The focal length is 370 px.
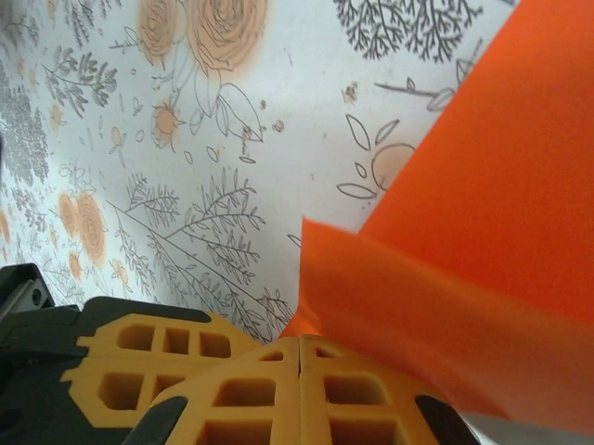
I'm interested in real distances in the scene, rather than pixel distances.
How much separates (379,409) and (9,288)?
0.127 m

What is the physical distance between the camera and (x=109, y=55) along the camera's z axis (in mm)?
173

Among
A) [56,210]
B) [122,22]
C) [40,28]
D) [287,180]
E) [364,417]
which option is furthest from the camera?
[56,210]

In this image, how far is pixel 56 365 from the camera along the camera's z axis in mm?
95

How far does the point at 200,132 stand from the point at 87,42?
10.6 centimetres

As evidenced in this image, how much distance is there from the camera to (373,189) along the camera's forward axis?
9.1 cm

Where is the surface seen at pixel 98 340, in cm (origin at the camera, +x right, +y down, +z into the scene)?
(-5.7, 3.4, 10.3)

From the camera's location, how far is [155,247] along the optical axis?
0.174 meters

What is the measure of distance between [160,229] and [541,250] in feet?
0.491

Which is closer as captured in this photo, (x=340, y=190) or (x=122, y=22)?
(x=340, y=190)

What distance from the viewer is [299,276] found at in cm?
10.9

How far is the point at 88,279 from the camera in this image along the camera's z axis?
251 millimetres

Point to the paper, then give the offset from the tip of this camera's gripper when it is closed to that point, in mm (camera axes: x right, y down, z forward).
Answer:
(483,232), offset (34, -32, -26)

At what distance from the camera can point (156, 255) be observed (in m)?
0.176

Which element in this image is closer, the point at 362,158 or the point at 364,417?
the point at 364,417

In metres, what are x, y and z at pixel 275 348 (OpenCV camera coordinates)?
(-0.005, 0.029, 0.084)

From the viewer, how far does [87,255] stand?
24.3cm
